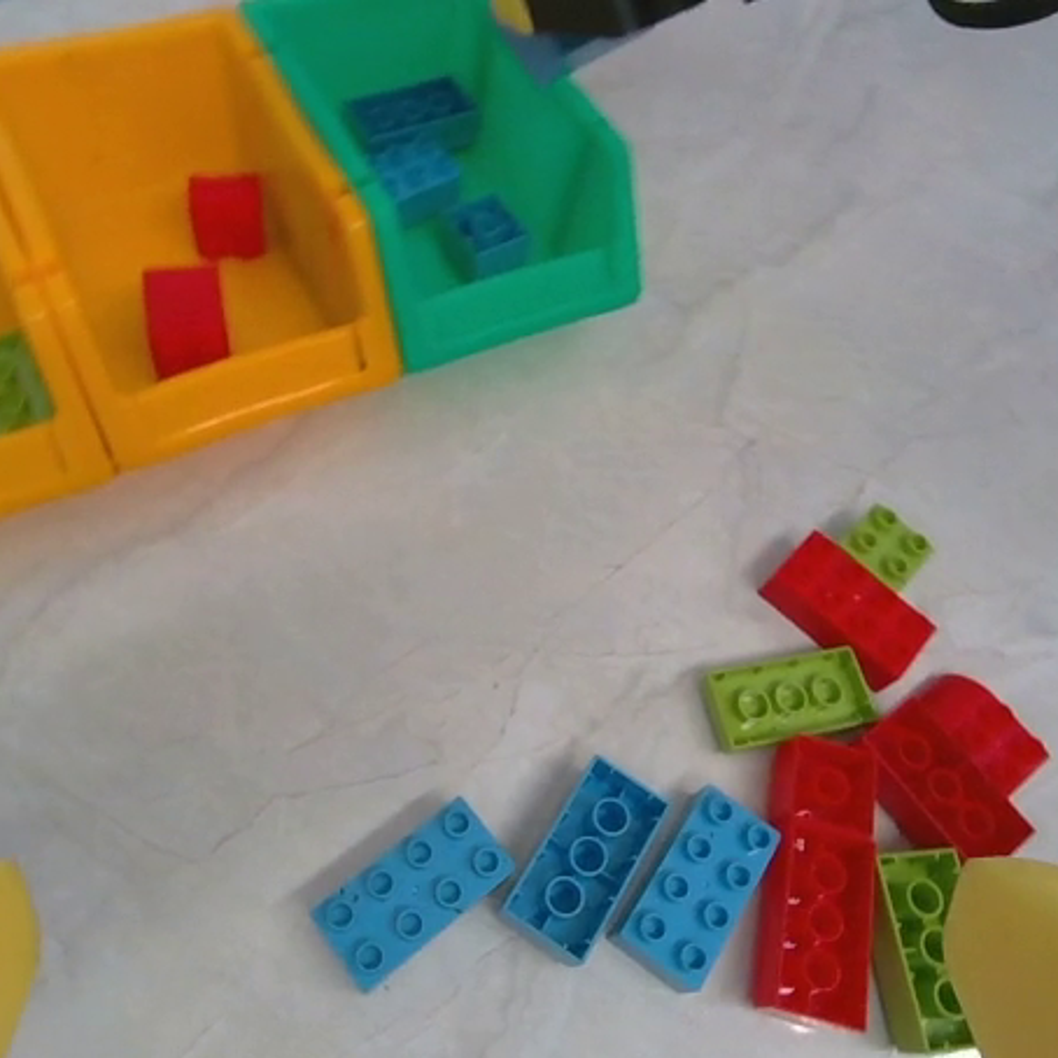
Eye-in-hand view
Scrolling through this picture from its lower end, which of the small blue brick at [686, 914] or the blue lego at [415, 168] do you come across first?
the small blue brick
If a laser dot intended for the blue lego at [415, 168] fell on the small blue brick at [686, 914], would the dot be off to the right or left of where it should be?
right
